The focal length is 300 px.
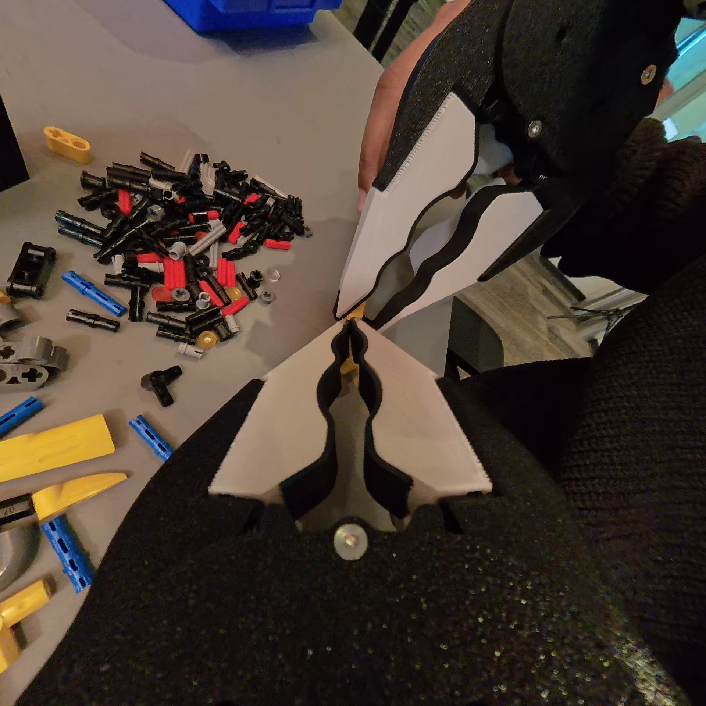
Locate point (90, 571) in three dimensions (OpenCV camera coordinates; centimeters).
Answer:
(-8.4, 7.0, 9.5)

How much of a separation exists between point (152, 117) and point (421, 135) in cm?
16.8

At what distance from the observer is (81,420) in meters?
0.105

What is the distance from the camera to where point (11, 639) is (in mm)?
82

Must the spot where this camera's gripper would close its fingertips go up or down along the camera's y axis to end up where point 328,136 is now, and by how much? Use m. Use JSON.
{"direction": "up", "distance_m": 0.183}

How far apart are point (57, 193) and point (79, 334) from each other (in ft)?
0.228

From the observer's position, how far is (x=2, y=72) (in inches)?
5.47

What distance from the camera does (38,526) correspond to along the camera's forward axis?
0.094m

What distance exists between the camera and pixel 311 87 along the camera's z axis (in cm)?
28.5

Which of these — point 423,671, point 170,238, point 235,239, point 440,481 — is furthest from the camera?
point 235,239

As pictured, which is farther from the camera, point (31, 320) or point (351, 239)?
point (351, 239)

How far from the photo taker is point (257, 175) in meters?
0.205

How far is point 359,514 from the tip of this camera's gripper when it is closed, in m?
0.099

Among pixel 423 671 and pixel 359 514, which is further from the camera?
pixel 359 514

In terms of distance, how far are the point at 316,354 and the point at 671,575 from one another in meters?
0.178

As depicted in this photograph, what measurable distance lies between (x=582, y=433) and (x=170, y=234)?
0.245 m

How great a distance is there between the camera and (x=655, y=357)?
0.516ft

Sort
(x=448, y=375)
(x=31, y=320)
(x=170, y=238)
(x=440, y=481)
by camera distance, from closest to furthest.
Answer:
1. (x=440, y=481)
2. (x=31, y=320)
3. (x=170, y=238)
4. (x=448, y=375)

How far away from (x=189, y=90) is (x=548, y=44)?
0.703ft

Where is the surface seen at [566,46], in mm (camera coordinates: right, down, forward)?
(73, -105, 101)

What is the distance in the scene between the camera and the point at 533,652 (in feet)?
0.133

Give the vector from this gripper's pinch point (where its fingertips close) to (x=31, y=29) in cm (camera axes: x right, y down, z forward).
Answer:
(-16.8, -15.5, 0.2)

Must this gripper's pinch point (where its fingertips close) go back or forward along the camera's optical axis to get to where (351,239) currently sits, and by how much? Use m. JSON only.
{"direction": "forward", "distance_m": 0.082}

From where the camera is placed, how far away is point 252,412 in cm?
8.3

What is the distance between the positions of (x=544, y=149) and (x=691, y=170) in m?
0.204

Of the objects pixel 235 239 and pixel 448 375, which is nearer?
pixel 235 239

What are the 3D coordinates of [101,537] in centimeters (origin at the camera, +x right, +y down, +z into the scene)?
(-8.6, 6.3, 10.1)
